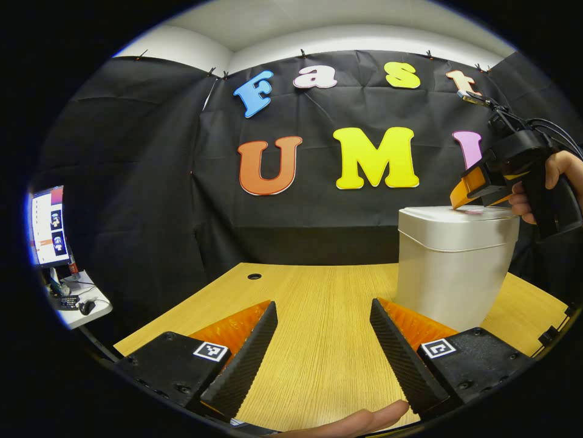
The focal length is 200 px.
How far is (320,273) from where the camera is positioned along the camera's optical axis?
662 mm

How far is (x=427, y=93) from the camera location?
1.878 feet

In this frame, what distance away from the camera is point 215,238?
2.786 feet

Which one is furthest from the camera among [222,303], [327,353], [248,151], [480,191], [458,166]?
[248,151]

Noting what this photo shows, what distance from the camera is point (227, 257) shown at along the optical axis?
845 mm

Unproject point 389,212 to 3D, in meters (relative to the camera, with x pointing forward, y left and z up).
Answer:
(0.661, -0.365, 0.032)

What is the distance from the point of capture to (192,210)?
83.3 centimetres

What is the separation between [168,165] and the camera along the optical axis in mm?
715

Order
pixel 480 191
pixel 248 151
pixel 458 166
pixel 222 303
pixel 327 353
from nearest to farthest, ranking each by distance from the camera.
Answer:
pixel 480 191
pixel 327 353
pixel 222 303
pixel 458 166
pixel 248 151

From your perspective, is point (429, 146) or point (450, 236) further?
point (429, 146)

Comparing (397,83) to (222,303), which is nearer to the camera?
(222,303)

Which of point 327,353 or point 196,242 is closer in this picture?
point 327,353

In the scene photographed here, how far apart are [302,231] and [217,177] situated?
471mm

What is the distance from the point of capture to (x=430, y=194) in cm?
60.8

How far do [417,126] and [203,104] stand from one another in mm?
1082

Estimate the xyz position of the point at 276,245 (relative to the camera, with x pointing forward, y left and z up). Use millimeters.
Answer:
(786, 65, -122)

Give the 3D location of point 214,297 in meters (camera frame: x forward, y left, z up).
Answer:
(0.500, 0.238, -0.256)

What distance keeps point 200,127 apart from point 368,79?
34.36 inches

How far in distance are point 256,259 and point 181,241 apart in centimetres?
36.3

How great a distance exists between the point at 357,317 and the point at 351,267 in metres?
0.335

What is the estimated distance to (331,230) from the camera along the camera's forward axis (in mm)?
720

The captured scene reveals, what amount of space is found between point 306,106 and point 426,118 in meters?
0.548

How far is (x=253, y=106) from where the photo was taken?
2.595 ft
